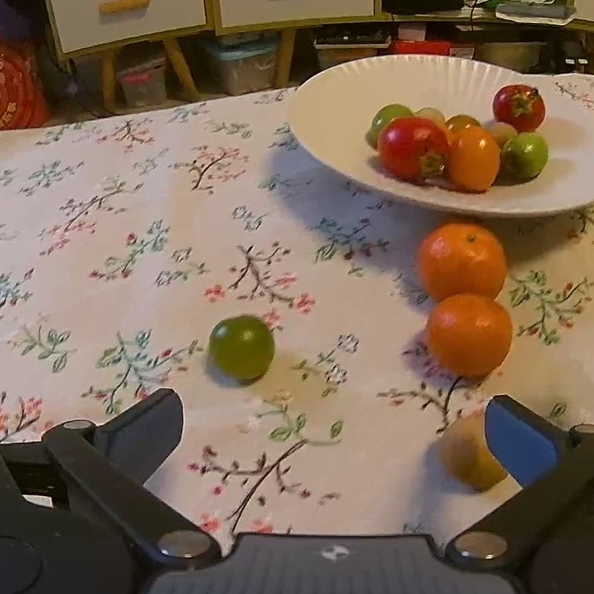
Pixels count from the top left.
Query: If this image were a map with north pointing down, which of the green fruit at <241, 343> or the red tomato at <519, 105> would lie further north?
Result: The green fruit
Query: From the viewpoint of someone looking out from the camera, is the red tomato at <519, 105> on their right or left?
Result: Right
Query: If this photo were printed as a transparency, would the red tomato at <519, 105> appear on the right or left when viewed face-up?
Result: Right
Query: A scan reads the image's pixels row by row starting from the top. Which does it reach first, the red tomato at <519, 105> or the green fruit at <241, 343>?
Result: The red tomato
